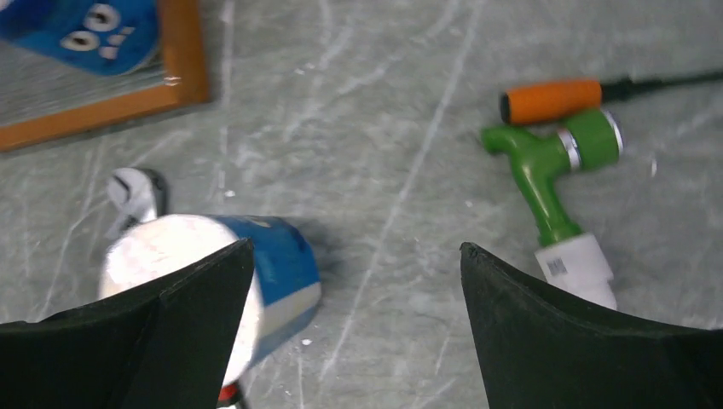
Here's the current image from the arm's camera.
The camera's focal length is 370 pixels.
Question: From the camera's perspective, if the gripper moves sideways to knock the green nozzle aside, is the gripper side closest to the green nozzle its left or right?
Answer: right

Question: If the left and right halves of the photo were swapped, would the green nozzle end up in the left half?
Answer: yes

